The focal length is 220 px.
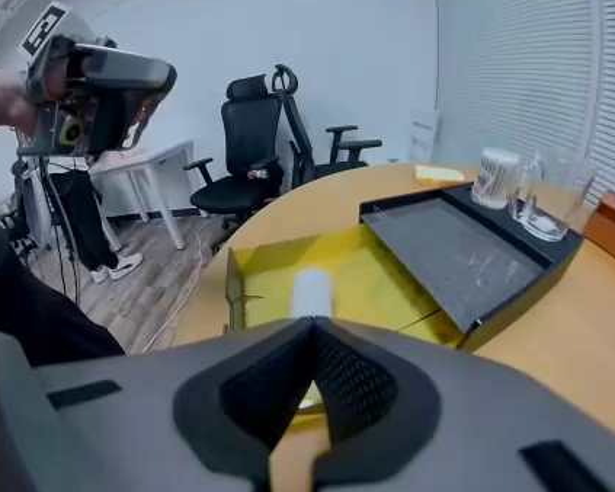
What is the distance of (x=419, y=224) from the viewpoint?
10.37 inches

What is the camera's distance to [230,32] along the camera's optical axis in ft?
3.688

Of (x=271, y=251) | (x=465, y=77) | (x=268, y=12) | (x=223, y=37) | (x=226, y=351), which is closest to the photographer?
(x=226, y=351)

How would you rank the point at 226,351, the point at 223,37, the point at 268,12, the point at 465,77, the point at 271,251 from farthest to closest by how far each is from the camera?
the point at 223,37 → the point at 268,12 → the point at 465,77 → the point at 271,251 → the point at 226,351

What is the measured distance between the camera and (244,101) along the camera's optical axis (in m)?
1.331

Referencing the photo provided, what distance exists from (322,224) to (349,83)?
1.509 m

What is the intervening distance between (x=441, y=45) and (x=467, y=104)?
498mm

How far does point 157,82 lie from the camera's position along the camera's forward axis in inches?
5.15

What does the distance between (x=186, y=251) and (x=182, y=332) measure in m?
1.572

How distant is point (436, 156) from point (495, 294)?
1.575 m

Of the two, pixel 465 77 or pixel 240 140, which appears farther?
pixel 240 140

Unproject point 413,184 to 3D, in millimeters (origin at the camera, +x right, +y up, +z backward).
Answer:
(275, 155, -512)

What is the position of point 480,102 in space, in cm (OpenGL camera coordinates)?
(92.3, 72.8, -80.6)

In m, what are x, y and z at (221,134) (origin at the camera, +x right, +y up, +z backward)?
(-0.716, 0.889, -1.582)

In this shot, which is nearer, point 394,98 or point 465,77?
point 465,77

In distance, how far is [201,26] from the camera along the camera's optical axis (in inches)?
42.58

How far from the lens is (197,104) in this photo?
143.6 centimetres

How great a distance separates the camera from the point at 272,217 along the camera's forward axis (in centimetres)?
43.5

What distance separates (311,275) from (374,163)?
172.5 centimetres

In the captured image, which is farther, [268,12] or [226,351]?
[268,12]

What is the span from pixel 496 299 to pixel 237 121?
5.559ft

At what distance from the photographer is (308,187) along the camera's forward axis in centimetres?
54.6

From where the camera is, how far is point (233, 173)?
157.4 centimetres
